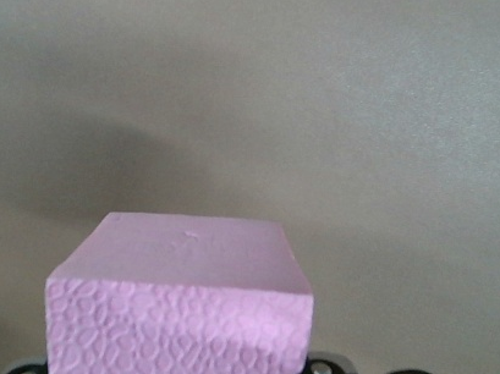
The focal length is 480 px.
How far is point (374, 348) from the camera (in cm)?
30.0
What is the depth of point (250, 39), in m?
0.28
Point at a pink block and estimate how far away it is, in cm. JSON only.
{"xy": [180, 314], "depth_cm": 10.7}
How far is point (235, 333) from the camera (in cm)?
10.8
